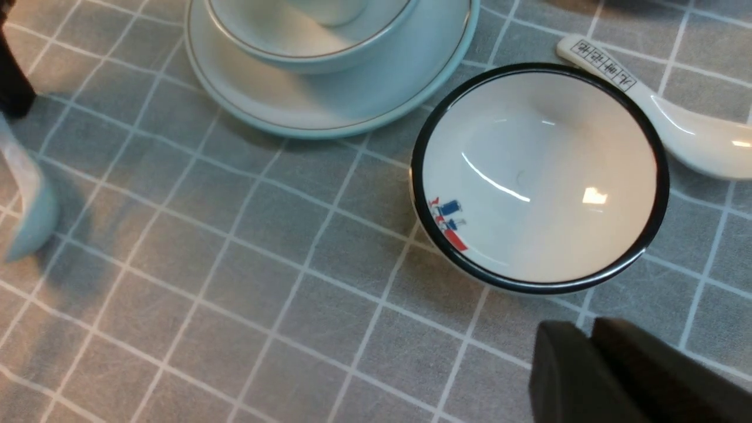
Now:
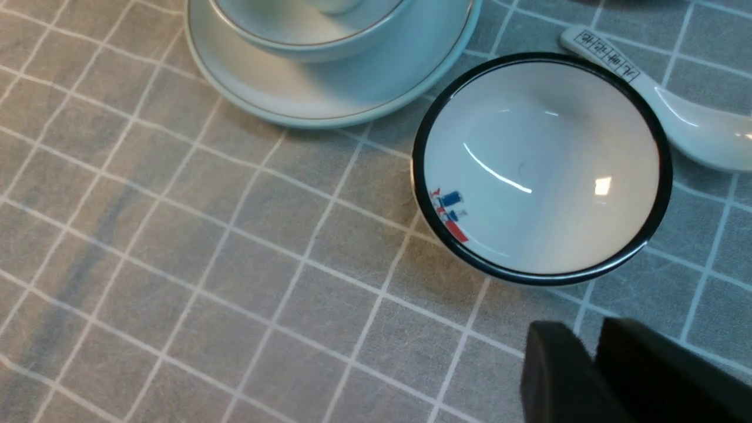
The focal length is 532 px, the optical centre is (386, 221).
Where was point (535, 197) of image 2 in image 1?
[532, 206]
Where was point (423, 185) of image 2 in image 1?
[422, 195]
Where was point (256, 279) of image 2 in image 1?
[256, 289]
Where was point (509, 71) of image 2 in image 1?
[506, 82]
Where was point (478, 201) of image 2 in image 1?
[477, 210]
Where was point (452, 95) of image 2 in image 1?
[450, 105]
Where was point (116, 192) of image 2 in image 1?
[116, 203]
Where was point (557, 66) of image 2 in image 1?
[554, 76]
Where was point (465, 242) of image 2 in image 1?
[464, 251]
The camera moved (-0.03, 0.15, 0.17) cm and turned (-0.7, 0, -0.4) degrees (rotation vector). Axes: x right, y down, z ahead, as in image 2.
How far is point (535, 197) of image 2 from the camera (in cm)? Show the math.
Match in image 1: (532, 206)
Lens distortion: small
With the camera's turn undone = (532, 206) rotated by (0.7, 0, 0.4) degrees = (532, 201)
Parallax in y = 201 - 197 = 4 px, too small to triangulate
Depth ≈ 27.2 cm
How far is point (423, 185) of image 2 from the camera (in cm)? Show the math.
Match in image 1: (422, 195)
Lens distortion: small
With the camera's turn undone = (422, 195) rotated by (0.7, 0, 0.4) degrees = (422, 189)
Parallax in y = 189 - 185 = 4 px, too small to triangulate
Depth ≈ 24.9 cm
